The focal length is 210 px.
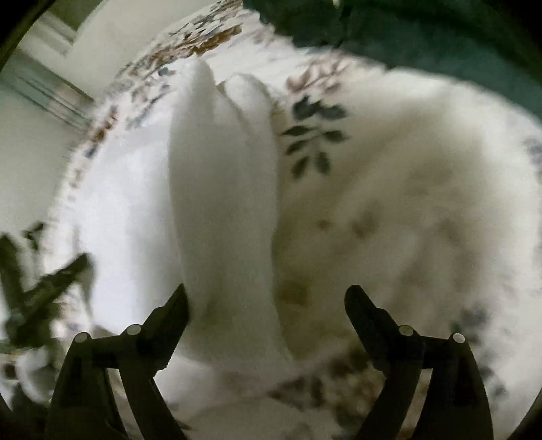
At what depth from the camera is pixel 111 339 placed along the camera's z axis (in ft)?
0.173

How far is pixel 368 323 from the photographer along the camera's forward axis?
0.228 ft

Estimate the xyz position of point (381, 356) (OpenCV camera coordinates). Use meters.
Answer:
(0.039, 0.044, 0.055)

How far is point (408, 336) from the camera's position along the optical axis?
55mm

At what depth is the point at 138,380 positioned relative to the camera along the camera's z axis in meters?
0.039

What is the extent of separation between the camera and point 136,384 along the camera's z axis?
0.122 feet

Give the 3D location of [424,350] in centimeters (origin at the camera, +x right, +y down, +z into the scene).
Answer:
(5.4, 4.1, 4.8)

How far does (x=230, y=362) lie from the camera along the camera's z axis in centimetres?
8.5

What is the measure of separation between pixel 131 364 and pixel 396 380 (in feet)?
0.263

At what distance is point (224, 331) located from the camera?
87 mm

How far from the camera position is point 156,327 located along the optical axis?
0.212 feet

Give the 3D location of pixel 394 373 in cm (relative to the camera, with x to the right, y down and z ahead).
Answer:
(3.9, 4.4, 4.4)

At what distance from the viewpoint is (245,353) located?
0.280 feet

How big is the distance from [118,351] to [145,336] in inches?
0.50
